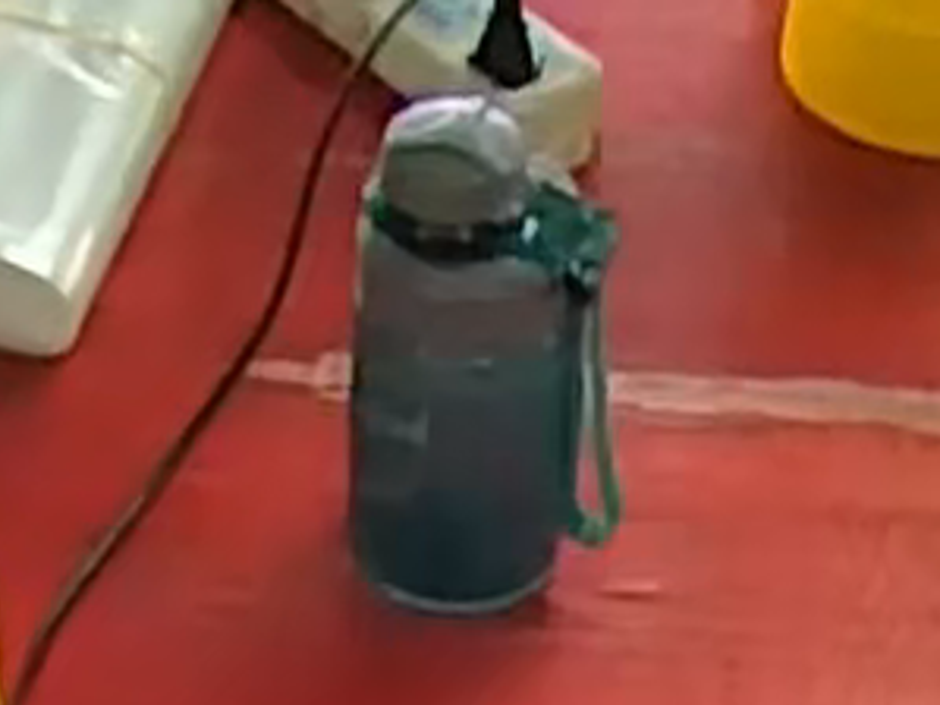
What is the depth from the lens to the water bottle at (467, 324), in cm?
75.6
